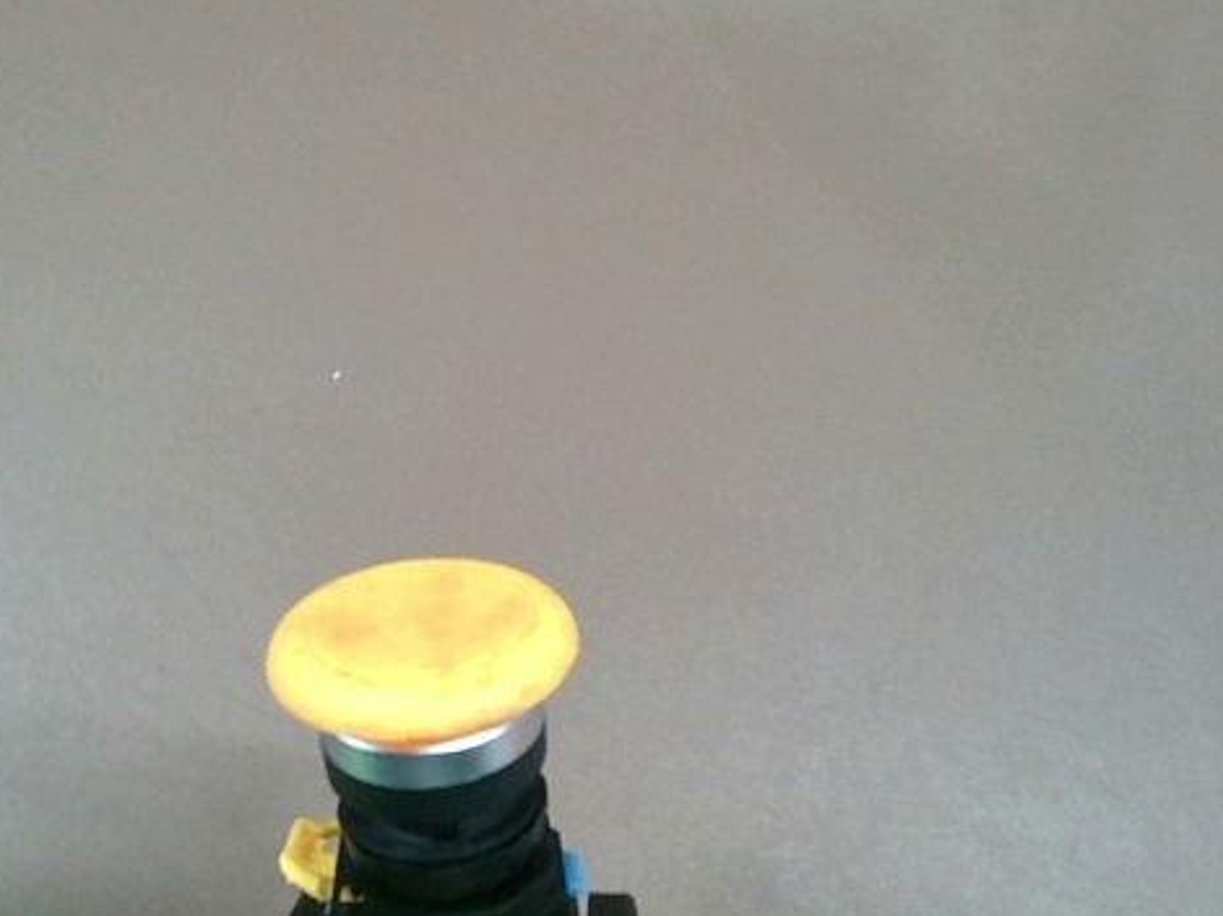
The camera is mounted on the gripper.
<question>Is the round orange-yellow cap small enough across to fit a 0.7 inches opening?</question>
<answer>no</answer>
